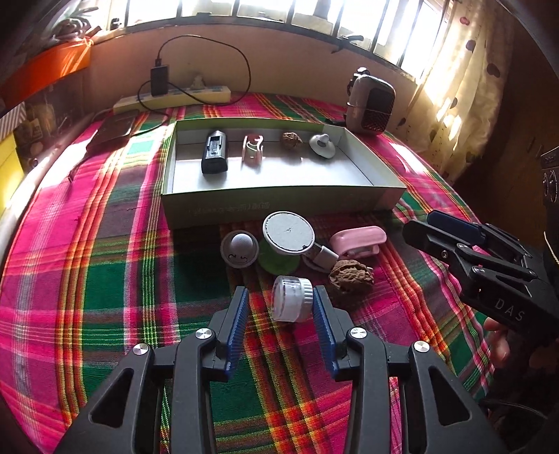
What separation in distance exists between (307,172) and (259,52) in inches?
16.96

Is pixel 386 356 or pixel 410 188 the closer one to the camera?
pixel 386 356

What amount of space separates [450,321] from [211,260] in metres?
0.223

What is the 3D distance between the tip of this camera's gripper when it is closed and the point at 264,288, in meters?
0.016

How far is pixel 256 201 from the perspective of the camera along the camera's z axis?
0.160m

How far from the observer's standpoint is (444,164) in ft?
2.137

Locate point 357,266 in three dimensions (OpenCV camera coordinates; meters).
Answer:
(0.052, 0.019, 0.135)

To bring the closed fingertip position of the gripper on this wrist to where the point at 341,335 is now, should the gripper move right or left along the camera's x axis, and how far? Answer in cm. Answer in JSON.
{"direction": "right", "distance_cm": 2.5}

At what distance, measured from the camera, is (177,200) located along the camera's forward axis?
0.441 feet

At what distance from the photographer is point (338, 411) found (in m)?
0.095

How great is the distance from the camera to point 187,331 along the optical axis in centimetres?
11.3

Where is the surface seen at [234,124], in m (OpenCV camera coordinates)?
(-0.056, -0.141, 0.240)

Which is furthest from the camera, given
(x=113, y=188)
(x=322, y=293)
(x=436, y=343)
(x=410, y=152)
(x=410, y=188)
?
(x=410, y=152)

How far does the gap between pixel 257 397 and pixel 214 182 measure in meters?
0.184

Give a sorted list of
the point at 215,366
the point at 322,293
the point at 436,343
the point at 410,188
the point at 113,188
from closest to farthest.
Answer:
1. the point at 215,366
2. the point at 322,293
3. the point at 436,343
4. the point at 113,188
5. the point at 410,188

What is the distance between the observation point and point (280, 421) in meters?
0.088

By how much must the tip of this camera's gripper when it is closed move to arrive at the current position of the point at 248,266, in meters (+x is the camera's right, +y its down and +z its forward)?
(-0.022, -0.014, 0.020)

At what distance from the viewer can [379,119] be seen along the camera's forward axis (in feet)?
1.223

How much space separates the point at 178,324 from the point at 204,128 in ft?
0.727

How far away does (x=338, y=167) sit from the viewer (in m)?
0.267

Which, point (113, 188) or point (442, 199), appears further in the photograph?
point (442, 199)

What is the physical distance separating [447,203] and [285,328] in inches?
14.62

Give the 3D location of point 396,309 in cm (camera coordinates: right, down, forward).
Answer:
(9.5, 5.9, 14.9)

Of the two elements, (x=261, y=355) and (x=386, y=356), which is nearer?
(x=386, y=356)

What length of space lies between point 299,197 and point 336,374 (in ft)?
0.444

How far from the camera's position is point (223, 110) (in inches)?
13.37

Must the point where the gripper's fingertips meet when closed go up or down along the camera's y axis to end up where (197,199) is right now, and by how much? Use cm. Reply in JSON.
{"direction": "up", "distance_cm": 6.1}
